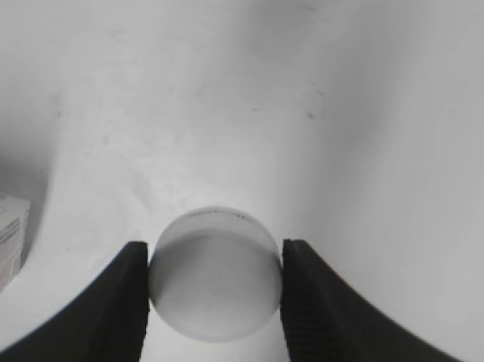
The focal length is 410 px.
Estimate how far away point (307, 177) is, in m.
0.267
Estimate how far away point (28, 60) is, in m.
0.252
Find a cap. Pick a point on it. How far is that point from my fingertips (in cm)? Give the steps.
Where the fingertips would meet: at (216, 271), depth ~ 12.1 cm
Cap: at (214, 272), depth ~ 11.6 cm
Forward = object depth - fingertip depth = 11.6 - 12.1 = -0.5 cm
Right of the fingertips ~ -0.1 cm
Down from the fingertips ~ -0.1 cm
Straight-line distance = sqrt(forward**2 + right**2 + down**2) = sqrt((-0.5)**2 + (-0.1)**2 + (-0.1)**2) = 0.5 cm
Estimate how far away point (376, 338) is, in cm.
7.2
